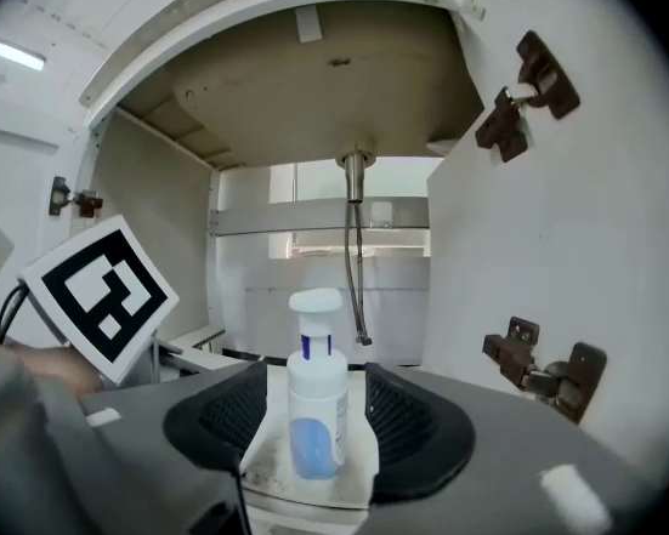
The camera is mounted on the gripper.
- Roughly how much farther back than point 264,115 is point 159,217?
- Roughly 9.4 centimetres.
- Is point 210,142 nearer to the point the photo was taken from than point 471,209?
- No.
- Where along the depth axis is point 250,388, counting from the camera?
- Roughly 8.3 centimetres.
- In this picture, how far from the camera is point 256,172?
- Roughly 51.9 centimetres.
